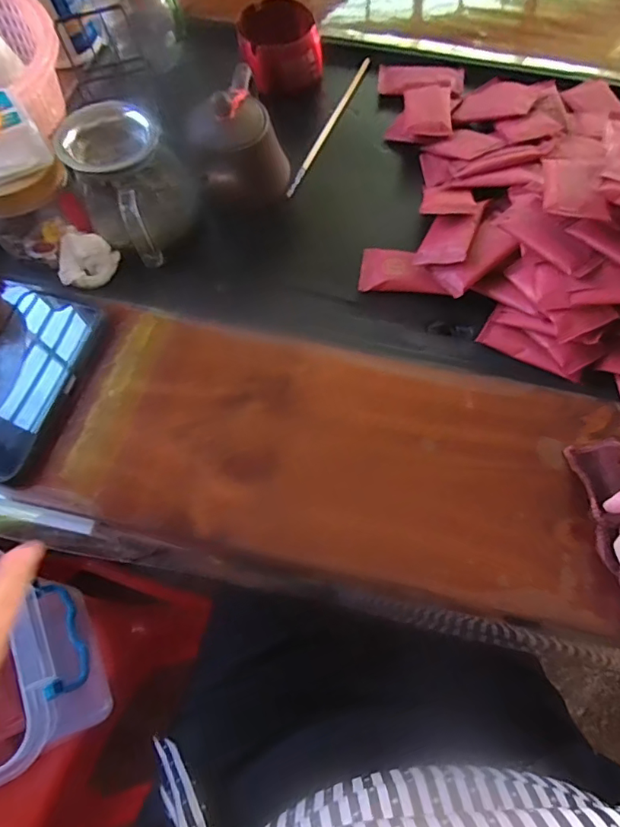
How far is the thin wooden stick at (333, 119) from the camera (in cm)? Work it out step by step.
Opposite edges: (370, 59), (286, 198)
True span ~ 17.2 cm
Span in the image = sqrt((370 - 286)**2 + (198 - 59)**2) = 162 px
Focal length ~ 490 px
Distance from the camera = focal length * true span / span in the image = 490 * 17.2 / 162 = 52.0 cm
